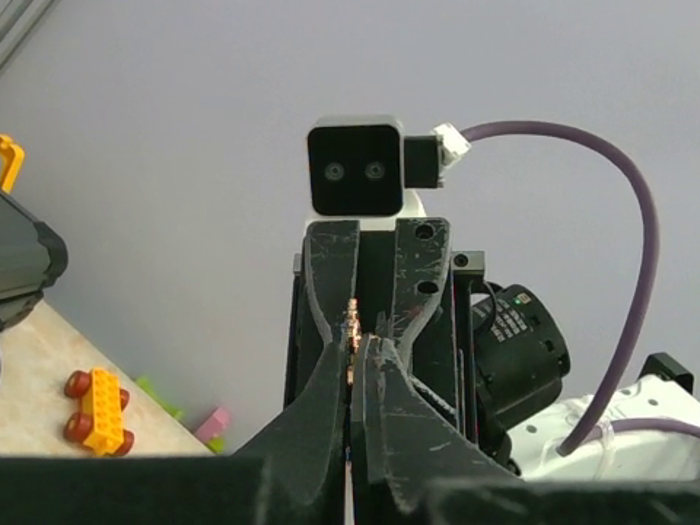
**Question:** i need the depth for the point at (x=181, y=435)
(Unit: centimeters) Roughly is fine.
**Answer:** 75

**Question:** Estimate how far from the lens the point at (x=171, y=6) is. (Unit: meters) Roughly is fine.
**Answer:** 0.77

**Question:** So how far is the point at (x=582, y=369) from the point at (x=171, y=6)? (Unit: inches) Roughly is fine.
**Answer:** 27

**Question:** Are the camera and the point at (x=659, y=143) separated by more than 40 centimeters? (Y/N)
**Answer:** Y.

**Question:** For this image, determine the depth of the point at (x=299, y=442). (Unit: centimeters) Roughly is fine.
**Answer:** 9

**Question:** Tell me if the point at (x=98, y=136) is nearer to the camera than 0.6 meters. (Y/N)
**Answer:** N.

